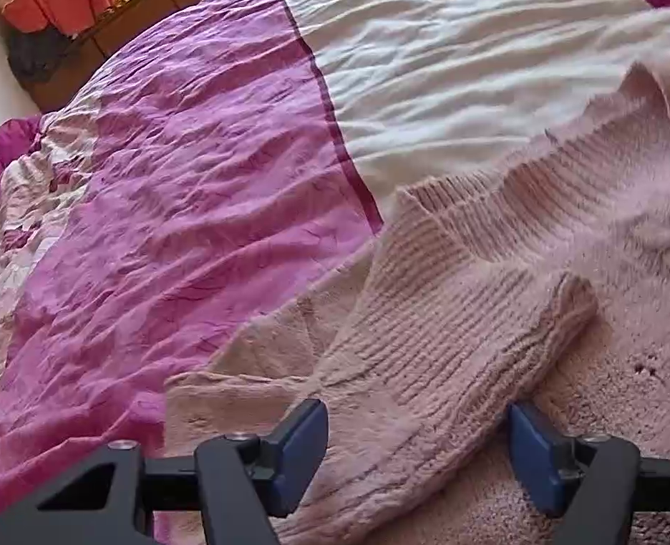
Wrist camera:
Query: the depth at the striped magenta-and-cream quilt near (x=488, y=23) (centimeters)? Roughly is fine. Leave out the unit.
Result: 45
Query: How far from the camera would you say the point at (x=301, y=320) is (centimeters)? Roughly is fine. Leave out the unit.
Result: 27
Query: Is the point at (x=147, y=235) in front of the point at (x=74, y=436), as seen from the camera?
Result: no
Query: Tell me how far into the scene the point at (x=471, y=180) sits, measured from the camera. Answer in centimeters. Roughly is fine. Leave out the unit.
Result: 27
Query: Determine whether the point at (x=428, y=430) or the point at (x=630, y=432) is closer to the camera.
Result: point at (x=630, y=432)
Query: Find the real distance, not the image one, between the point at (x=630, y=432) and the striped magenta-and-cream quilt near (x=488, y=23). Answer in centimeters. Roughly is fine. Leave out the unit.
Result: 43
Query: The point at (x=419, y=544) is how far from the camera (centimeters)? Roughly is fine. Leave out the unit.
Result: 13
